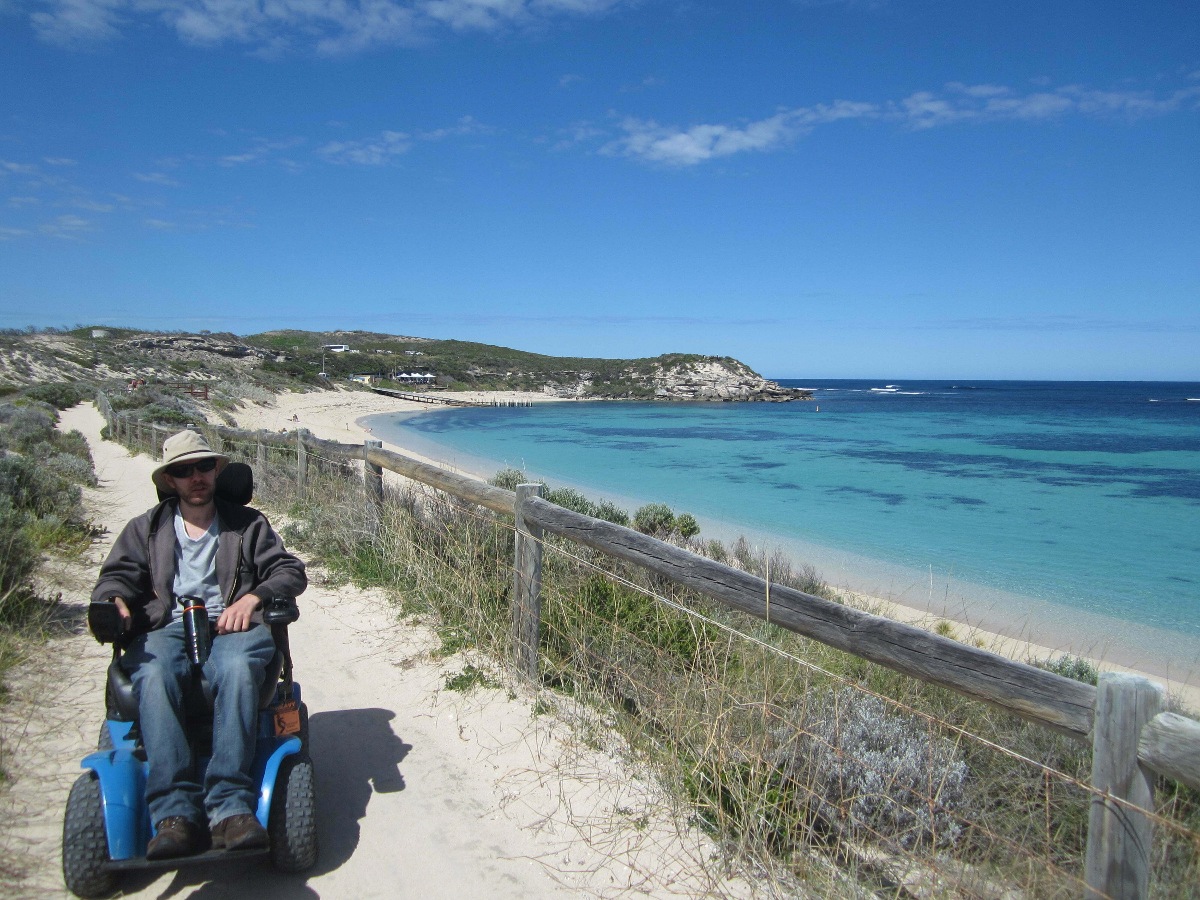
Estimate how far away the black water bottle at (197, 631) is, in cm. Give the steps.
Edge pixels: (190, 595), (200, 667)
True span ≈ 28.0 cm
Span in the image = sqrt((200 - 190)^2 + (667 - 595)^2) = 73 px
Focal length ≈ 710 px
Depth = focal length * true span / span in the image = 710 * 28.0 / 73 = 272.3 cm
